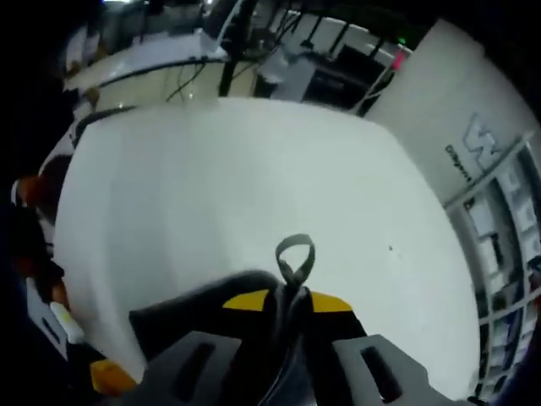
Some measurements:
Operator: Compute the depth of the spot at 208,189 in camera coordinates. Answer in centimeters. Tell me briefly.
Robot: Roughly 23.6 cm.
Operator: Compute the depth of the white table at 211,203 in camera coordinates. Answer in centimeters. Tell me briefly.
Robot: Roughly 22.7 cm.
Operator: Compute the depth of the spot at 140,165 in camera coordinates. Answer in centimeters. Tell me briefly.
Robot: Roughly 21.0 cm.
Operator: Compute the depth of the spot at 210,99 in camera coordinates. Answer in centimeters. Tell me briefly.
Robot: Roughly 35.2 cm.
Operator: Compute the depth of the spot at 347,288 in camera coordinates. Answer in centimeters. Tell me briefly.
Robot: Roughly 23.3 cm.
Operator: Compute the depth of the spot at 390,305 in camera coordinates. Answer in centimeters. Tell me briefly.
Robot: Roughly 24.0 cm.
